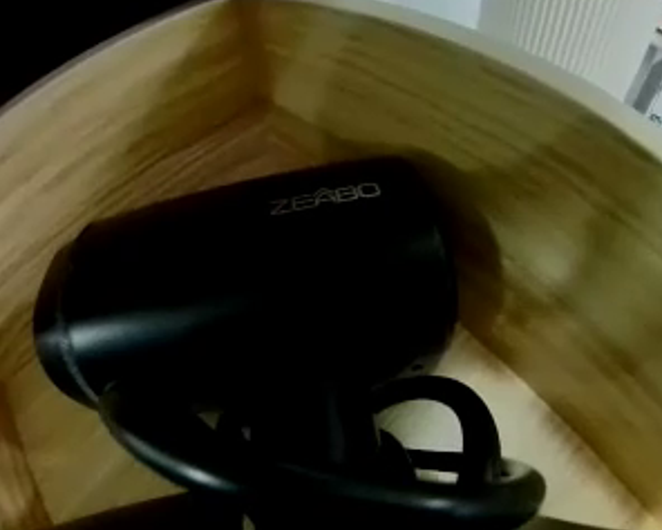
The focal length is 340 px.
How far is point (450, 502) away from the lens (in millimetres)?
56

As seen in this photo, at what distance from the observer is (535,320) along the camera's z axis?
0.340 feet

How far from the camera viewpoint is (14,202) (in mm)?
96

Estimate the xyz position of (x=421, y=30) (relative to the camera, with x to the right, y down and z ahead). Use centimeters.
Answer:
(2.4, -6.2, 8.1)

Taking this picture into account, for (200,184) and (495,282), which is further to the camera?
(200,184)

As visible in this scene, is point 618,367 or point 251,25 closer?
point 618,367

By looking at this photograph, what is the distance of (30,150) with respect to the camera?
0.093 metres

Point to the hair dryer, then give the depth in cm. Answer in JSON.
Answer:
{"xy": [247, 280], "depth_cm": 9.8}

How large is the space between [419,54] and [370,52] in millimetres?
18

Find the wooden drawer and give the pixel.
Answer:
[647,336]

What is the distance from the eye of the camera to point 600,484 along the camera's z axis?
0.097 metres

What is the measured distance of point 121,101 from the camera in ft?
0.355

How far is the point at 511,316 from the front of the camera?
11.2 centimetres

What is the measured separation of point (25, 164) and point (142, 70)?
0.173ft

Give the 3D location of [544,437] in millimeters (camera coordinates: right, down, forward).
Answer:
(85, 64, 110)

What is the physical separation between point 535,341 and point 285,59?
139 mm

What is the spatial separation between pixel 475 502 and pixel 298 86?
0.145m

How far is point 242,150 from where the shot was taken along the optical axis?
0.153m
